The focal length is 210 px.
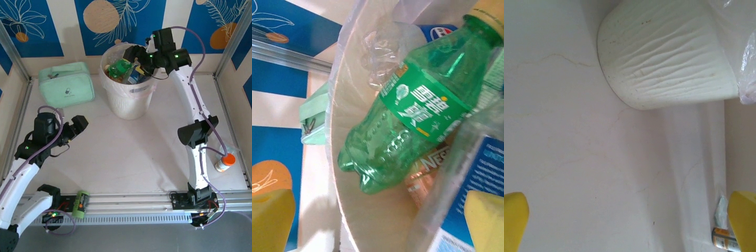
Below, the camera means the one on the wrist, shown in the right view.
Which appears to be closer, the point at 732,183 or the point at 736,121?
the point at 732,183

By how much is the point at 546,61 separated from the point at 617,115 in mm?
156

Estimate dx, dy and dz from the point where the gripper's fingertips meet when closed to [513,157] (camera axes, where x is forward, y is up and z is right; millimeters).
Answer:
(158, -5, -144)

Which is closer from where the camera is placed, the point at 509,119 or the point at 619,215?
the point at 509,119

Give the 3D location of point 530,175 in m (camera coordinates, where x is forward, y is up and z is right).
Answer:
(0.264, -0.065, -0.130)

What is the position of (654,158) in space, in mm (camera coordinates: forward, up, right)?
(460, -71, 54)

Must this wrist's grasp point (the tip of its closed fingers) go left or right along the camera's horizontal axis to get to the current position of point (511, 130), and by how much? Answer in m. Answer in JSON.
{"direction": "left", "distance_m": 0.148}

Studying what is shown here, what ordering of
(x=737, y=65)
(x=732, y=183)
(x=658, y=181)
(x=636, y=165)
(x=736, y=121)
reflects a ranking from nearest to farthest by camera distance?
(x=737, y=65)
(x=636, y=165)
(x=658, y=181)
(x=732, y=183)
(x=736, y=121)

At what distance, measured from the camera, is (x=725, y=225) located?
0.68 meters

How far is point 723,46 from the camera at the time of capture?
0.21 meters

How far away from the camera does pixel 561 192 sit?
292 mm

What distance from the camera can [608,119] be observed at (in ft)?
1.23

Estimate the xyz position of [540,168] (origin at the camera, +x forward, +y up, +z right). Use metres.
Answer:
(0.274, -0.058, -0.121)

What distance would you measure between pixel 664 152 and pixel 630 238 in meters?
0.20

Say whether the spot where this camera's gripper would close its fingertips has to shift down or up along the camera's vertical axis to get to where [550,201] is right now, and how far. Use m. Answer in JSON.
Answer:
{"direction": "down", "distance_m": 0.069}

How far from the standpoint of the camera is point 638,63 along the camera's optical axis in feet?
1.02

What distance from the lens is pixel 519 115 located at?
0.863 feet

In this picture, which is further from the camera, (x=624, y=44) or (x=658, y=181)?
(x=658, y=181)

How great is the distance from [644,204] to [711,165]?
34.6 centimetres

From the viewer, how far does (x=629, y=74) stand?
0.33 meters

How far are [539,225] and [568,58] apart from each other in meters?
0.25

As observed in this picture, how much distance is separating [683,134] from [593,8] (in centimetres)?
37.0

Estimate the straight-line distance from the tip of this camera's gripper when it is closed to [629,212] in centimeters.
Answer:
31.7

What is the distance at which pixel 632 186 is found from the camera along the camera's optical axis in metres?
0.40

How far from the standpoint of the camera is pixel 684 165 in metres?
0.55

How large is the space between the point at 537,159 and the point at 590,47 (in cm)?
21.2

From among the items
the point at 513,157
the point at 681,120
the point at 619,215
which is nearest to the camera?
the point at 513,157
